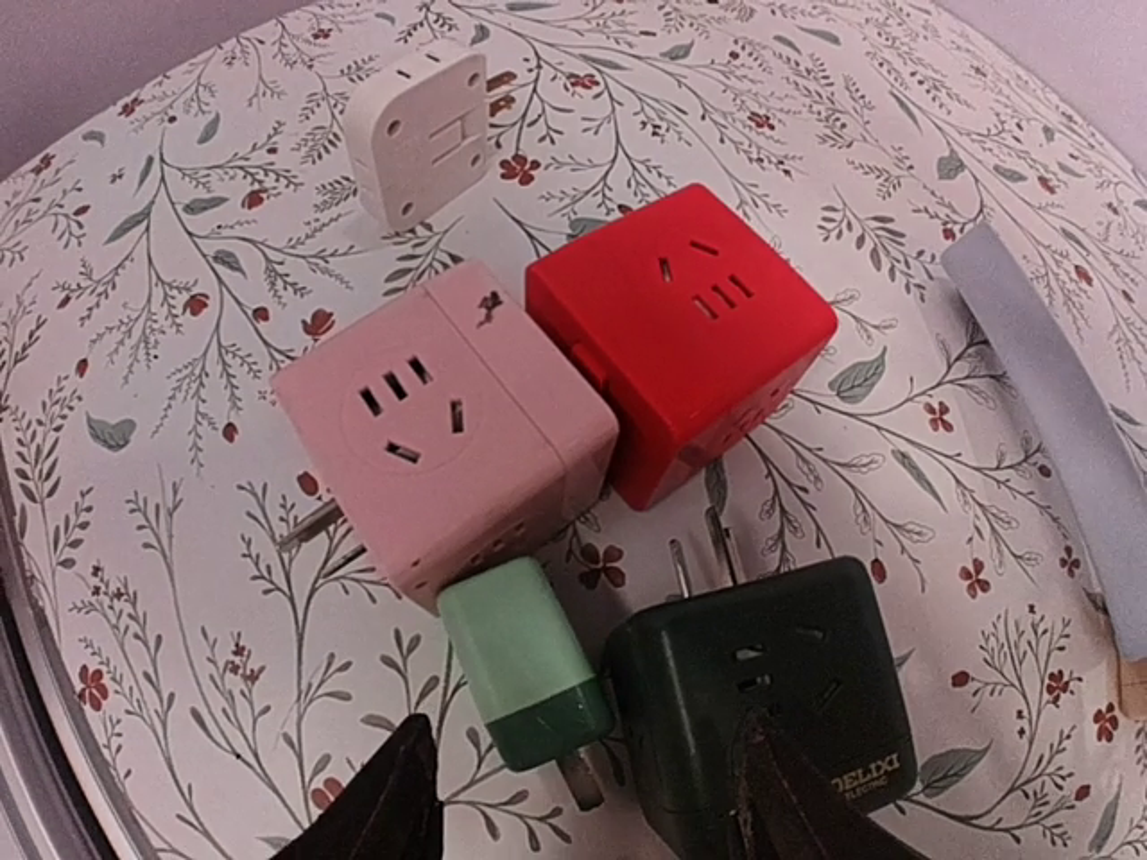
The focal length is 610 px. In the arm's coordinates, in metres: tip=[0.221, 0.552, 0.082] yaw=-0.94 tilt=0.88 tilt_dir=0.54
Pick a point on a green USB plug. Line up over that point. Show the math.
Green USB plug: pixel (534, 688)
Where the gripper would land: (568, 734)
Error right in the picture ≈ -0.007 m
Error up in the picture ≈ 0.010 m
Picture right, in the arm's axes = (cos(yaw), sin(yaw)) = (cos(-0.94), sin(-0.94)) = (0.590, -0.808)
Picture up, in the arm's axes = (-sin(yaw), cos(yaw)) = (0.808, 0.590)
Move = error right × picture right + error up × picture up = -0.007 × (0.590, -0.808) + 0.010 × (0.808, 0.590) = (0.004, 0.012) m
New position = tip + move = (0.221, 0.552) + (0.004, 0.012) = (0.225, 0.564) m
Distance to move = √(0.004² + 0.012²) = 0.013 m
Lined up before moving (within 0.02 m)? 0.013 < 0.02, so yes
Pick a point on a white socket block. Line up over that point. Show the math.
White socket block: pixel (416, 124)
Where the gripper would land: (568, 734)
Error right in the picture ≈ -0.050 m
Error up in the picture ≈ 0.178 m
Picture right, in the arm's axes = (cos(yaw), sin(yaw)) = (cos(-0.94), sin(-0.94)) = (0.590, -0.808)
Picture up, in the arm's axes = (-sin(yaw), cos(yaw)) = (0.808, 0.590)
Move = error right × picture right + error up × picture up = -0.050 × (0.590, -0.808) + 0.178 × (0.808, 0.590) = (0.114, 0.145) m
New position = tip + move = (0.221, 0.552) + (0.114, 0.145) = (0.335, 0.697) m
Distance to move = √(0.114² + 0.145²) = 0.184 m
Lined up before moving (within 0.02 m)? 0.184 ≥ 0.02, so no
